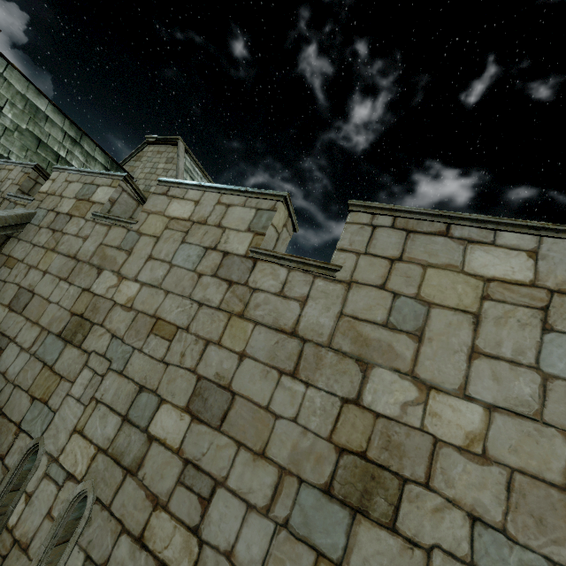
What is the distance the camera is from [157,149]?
14.8 m

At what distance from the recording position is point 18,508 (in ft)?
9.84

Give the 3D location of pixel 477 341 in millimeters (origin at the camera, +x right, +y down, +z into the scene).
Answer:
(1586, 481, 2312)

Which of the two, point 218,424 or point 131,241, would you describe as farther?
point 131,241

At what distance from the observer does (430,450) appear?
2.12 meters

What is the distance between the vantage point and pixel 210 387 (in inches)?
113

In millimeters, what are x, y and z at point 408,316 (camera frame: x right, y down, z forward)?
(1131, 300, 2559)

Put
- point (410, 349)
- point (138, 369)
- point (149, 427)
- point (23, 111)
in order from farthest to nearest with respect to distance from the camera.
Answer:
point (23, 111) > point (138, 369) > point (149, 427) > point (410, 349)

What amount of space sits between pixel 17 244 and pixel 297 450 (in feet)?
20.1

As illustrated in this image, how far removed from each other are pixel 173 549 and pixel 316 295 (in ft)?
8.27

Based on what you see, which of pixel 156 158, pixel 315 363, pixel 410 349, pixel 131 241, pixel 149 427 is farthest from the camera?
pixel 156 158

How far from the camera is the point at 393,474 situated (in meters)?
2.14

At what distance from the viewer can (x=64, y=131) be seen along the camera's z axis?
36.3 feet

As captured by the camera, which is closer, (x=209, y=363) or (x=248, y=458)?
(x=248, y=458)

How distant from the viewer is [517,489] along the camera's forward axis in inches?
74.6

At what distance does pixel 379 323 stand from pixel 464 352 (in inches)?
27.3

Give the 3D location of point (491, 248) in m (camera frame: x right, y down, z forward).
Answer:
(1.89, -0.31, 2.57)

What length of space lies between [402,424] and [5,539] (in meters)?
4.13

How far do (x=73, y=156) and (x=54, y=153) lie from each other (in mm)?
845

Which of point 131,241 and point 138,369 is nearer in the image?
point 138,369

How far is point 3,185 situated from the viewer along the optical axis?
254 inches

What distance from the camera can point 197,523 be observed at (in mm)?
2404

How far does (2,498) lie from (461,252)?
5.50 meters
